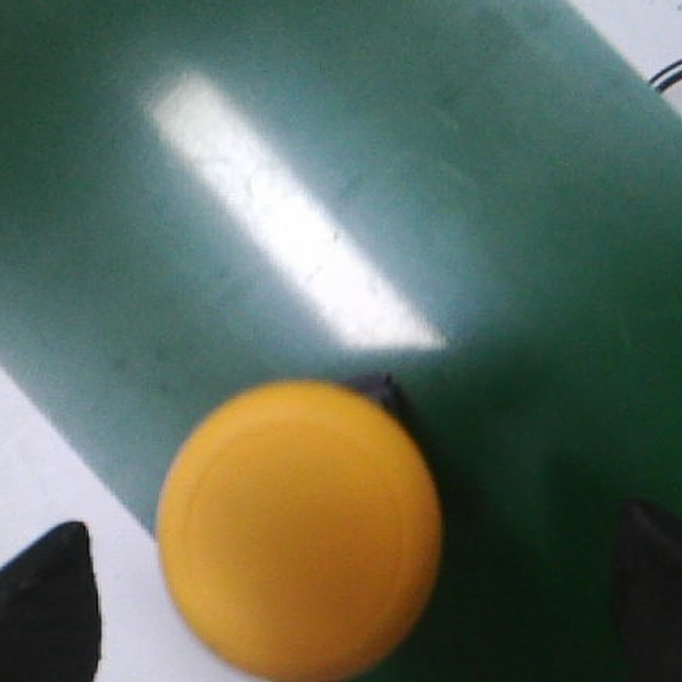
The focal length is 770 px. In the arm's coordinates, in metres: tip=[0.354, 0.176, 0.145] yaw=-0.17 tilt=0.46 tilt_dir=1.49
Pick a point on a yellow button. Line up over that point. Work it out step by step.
Yellow button: pixel (299, 524)
Spot straight below the gripper: (361, 573)
Gap right in the picture ≈ -0.008 m
Gap up in the picture ≈ 0.009 m
Picture right, in the arm's axes = (cos(yaw), sin(yaw)) = (cos(-0.17), sin(-0.17)) = (0.986, -0.169)
Picture up, in the arm's axes = (-sin(yaw), cos(yaw)) = (0.169, 0.986)
Move = gap right × picture right + gap up × picture up = -0.008 × (0.986, -0.169) + 0.009 × (0.169, 0.986) = (-0.006, 0.010) m
Target = tip + move = (0.354, 0.176) + (-0.006, 0.010) = (0.348, 0.186) m
Length of the move = √((-0.006)² + 0.010²) = 0.012 m
Already lined up (within 0.02 m)? 0.012 < 0.02, so yes
